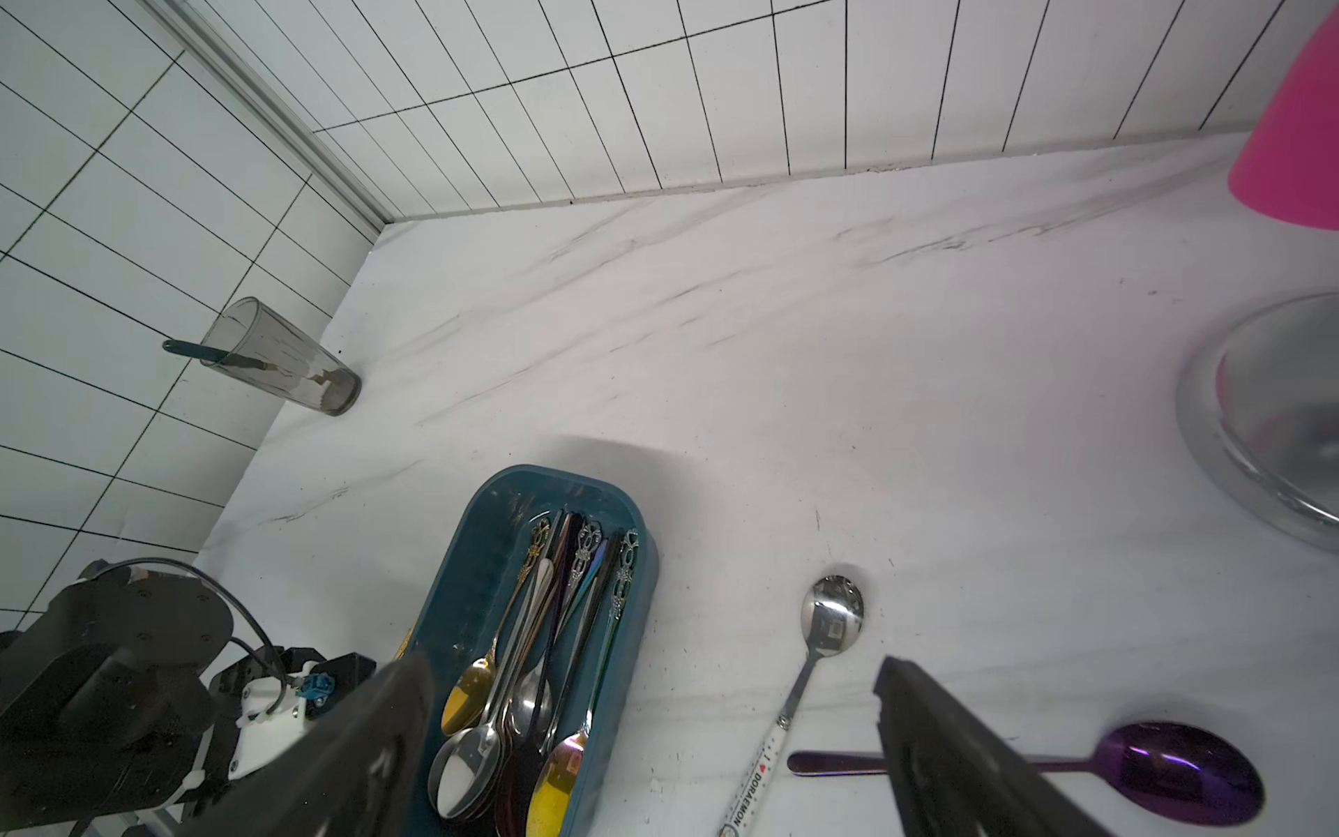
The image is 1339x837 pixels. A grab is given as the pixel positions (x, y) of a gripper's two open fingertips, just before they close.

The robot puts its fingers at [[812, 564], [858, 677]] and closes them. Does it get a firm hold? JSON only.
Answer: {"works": true}

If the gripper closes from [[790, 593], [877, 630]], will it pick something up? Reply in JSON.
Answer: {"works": true}

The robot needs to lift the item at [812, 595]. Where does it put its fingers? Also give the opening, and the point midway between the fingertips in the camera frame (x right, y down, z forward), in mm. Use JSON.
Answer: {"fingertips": [[785, 627], [882, 608]], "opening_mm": 62, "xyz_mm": [119, 122, 307]}

